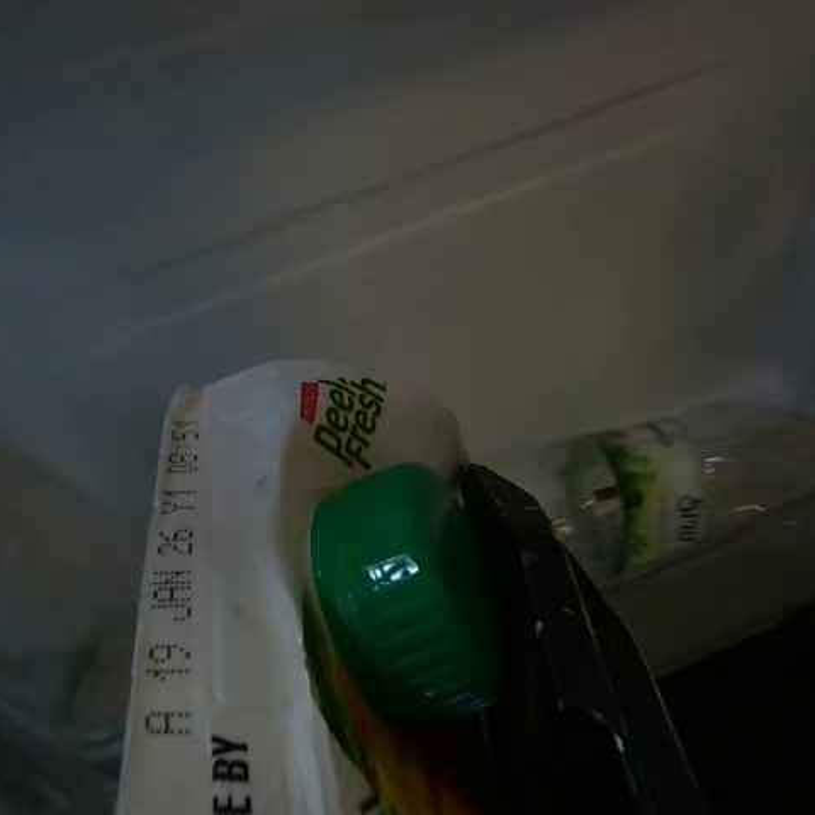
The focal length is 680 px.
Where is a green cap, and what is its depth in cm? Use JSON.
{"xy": [403, 598], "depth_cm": 6.7}
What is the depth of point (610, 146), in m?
0.260
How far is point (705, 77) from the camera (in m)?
0.256
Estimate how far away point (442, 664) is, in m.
0.069
